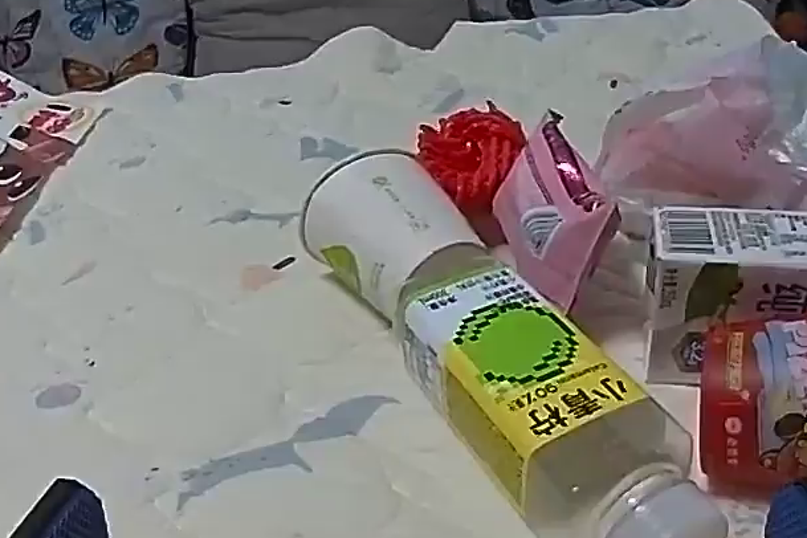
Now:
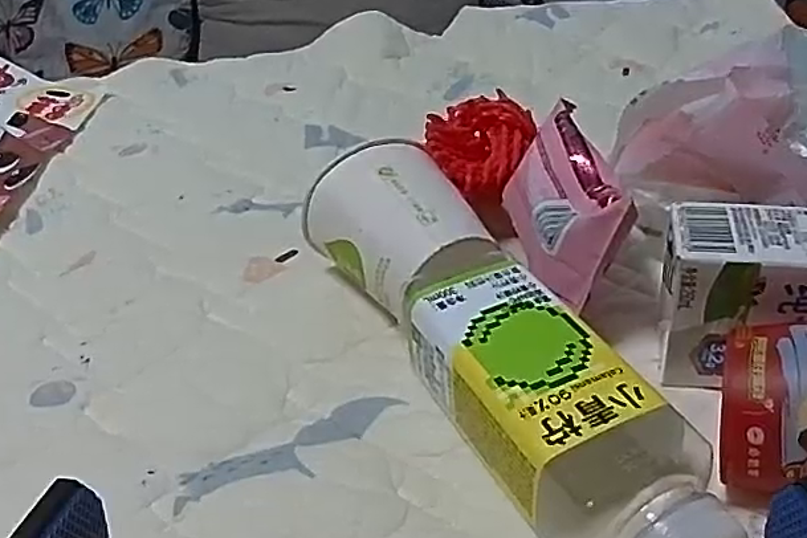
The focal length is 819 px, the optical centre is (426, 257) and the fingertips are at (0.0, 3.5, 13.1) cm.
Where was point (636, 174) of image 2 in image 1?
[620, 181]
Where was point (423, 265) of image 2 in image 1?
[416, 269]
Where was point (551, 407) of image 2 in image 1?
[537, 399]
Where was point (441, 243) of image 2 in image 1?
[433, 247]
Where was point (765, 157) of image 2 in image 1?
[744, 162]
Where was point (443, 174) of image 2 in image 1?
[434, 182]
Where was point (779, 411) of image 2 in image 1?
[755, 401]
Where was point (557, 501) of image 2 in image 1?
[543, 490]
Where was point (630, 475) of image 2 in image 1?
[612, 463]
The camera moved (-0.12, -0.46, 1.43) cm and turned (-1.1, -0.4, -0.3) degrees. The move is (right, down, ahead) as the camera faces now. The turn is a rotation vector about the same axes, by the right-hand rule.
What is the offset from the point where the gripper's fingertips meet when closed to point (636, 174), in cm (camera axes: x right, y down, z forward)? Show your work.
In image 1: (620, 181)
Lens distortion: small
Without the rotation = (620, 181) rotated by (1.1, 0.4, 0.3) degrees = (627, 166)
Disparity in x = 627 − 636 = -9 px, too small to triangulate
Depth by eye ≈ 35.6 cm
Right of the camera ≈ 9.4 cm
Down from the camera ≈ -3.7 cm
Offset = (right, down, depth) − fingertips = (9.4, -3.7, 35.6) − (0.0, 3.5, 13.1) = (9.4, -7.2, 22.5) cm
Is that point where the fingertips would close? no
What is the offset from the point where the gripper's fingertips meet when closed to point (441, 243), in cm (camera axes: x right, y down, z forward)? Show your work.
In image 1: (433, 247)
Lens distortion: too large to triangulate
Depth by eye ≈ 33.1 cm
Right of the camera = (x − centre x) × depth / focal length = (441 − 426) × 33.1 / 819 = 0.6 cm
Down from the camera = (y − centre y) × depth / focal length = (243 − 257) × 33.1 / 819 = -0.6 cm
Offset = (right, down, depth) − fingertips = (0.6, -0.6, 33.1) − (0.0, 3.5, 13.1) = (0.6, -4.1, 20.0) cm
Is that point where the fingertips would close? no
